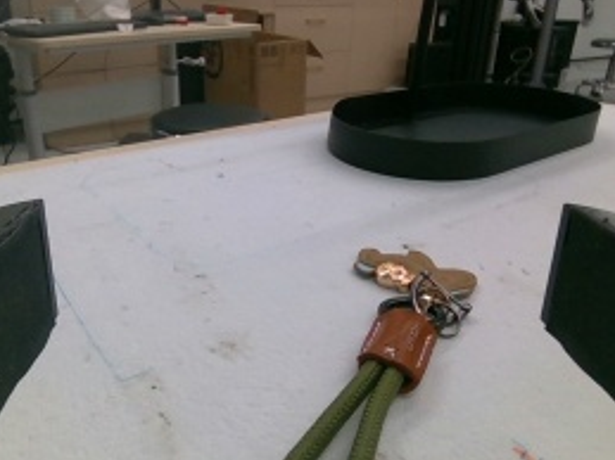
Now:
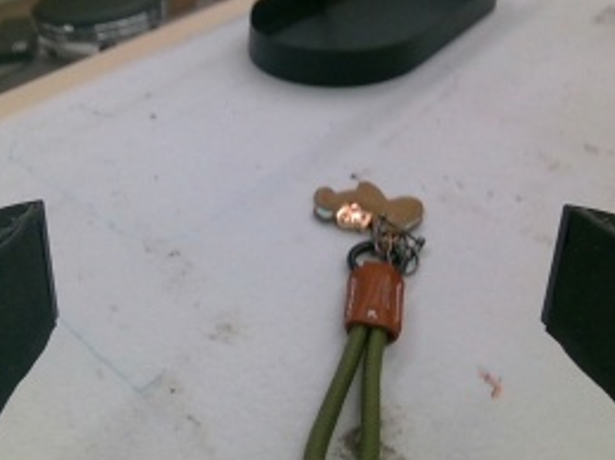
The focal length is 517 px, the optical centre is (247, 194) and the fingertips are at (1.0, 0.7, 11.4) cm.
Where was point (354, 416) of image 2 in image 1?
[345, 455]
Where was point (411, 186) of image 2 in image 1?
[468, 263]
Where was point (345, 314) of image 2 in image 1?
[361, 352]
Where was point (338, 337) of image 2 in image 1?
[348, 376]
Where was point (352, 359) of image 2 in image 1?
[354, 393]
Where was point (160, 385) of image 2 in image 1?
[143, 379]
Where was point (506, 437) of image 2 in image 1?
out of view
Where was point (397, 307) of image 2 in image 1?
[423, 354]
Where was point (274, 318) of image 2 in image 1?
[283, 347]
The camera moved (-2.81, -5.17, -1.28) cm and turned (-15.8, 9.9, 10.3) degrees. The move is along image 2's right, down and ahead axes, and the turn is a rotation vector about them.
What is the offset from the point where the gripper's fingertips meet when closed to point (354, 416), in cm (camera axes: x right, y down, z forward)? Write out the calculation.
In image 1: (345, 455)
Lens distortion: small
Without the rotation = (345, 455) rotated by (15.8, -9.9, -10.3) degrees = (278, 280)
Shift in y = 280 - 416 = -136 px
Pixels from centre = 280 - 194 = 86 px
Depth = (focal length × move down - pixels from centre × move ahead) / shift = (517 × (-5.17) - 86 × (-1.28)) / (-136) = (-2672.89 - (-110.08)) / (-136) = -2562.81 / (-136) = 18.8 cm
Right of the camera = (x - centre x) × depth / focal length = (354 - 247) × 18.8 / 517 = 3.9 cm
Down from the camera = (y - centre y) × depth / focal length = (416 - 194) × 18.8 / 517 = 8.1 cm
Offset = (right, down, depth) - fingertips = (3.9, 8.1, 18.8) - (1.0, 0.7, 11.4) = (2.9, 7.4, 7.4) cm
Is that point where the fingertips would close? no
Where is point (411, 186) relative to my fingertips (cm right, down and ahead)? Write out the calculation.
In image 1: (468, 263)
Lens distortion: small
Without the rotation = (468, 263) rotated by (15.8, -9.9, -10.3) degrees = (366, 89)
Shift in y = 89 - 186 = -97 px
Pixels from centre = 89 - 194 = -105 px
Depth = (focal length × move down - pixels from centre × move ahead) / shift = (517 × (-5.17) - (-105) × (-1.28)) / (-97) = (-2672.89 - 134.4) / (-97) = -2807.29 / (-97) = 28.9 cm
Right of the camera = (x - centre x) × depth / focal length = (411 - 247) × 28.9 / 517 = 9.2 cm
Down from the camera = (y - centre y) × depth / focal length = (186 - 194) × 28.9 / 517 = -0.4 cm
Offset = (right, down, depth) - fingertips = (9.2, -0.4, 28.9) - (1.0, 0.7, 11.4) = (8.2, -1.1, 17.5) cm
Is that point where the fingertips would close? no
